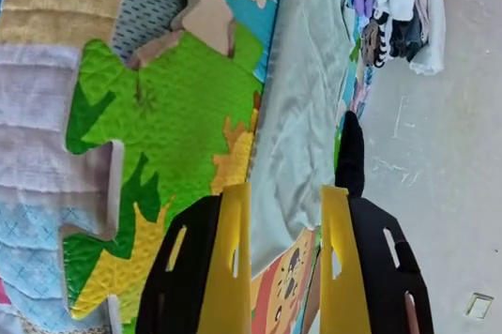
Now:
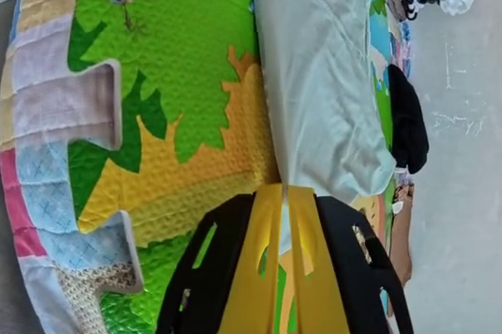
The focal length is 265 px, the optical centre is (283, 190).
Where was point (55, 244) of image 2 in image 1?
[28, 305]
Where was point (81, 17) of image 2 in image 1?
[86, 82]
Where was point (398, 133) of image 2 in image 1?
[340, 176]
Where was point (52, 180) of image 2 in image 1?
[28, 245]
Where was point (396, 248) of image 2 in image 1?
[316, 275]
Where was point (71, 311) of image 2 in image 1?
out of view
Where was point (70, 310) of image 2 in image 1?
out of view
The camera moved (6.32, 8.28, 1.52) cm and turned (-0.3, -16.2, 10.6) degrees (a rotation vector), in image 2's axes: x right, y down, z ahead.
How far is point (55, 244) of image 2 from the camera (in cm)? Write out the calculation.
Same point in image 1: (28, 305)
Lens distortion: too large to triangulate
Depth by eye ~ 18.9 cm
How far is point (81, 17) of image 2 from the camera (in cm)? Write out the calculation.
Same point in image 1: (86, 82)
Lens distortion: too large to triangulate
Depth by eye ~ 13.6 cm
